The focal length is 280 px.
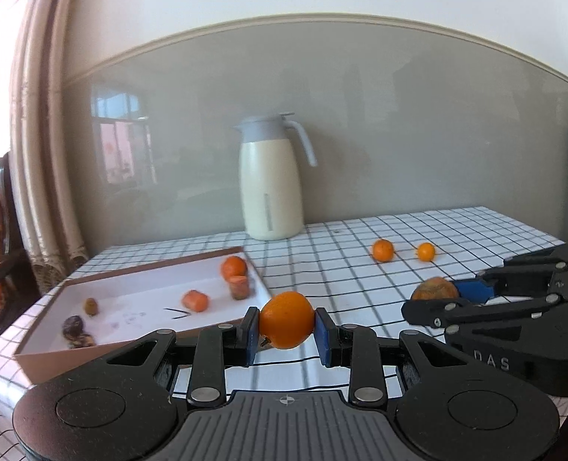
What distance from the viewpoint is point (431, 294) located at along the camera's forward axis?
0.542 feet

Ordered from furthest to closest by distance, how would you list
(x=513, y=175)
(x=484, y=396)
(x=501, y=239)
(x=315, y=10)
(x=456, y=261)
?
(x=513, y=175) > (x=315, y=10) > (x=501, y=239) > (x=456, y=261) > (x=484, y=396)

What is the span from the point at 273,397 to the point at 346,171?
0.686 meters

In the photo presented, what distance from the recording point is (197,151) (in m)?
0.675

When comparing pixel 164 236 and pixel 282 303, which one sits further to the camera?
pixel 164 236

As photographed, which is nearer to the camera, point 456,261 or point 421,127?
point 456,261

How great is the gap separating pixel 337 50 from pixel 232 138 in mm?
362

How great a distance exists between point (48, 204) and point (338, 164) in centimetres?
82.0

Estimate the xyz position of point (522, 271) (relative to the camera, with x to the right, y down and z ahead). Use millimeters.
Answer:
(152, 23, 128)

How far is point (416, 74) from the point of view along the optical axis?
2.047 ft

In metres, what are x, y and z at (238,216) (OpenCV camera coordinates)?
(-0.118, -0.037, 0.721)

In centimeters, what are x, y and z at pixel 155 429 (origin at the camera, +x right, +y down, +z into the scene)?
(-2.7, 4.1, 4.3)

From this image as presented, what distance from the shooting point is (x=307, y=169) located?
692 millimetres

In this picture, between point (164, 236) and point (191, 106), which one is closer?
point (191, 106)

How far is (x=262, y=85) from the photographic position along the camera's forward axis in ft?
2.084

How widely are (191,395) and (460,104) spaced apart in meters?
0.902

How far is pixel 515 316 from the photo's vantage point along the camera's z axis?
0.299ft

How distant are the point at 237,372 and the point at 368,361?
0.211 m

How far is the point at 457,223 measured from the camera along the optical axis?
0.601 m

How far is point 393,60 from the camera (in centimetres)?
61.5

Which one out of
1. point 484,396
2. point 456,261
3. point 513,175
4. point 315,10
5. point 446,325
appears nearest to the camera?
point 484,396

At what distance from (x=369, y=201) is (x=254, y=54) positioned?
491mm

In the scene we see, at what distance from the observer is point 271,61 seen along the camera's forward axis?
2.028 feet
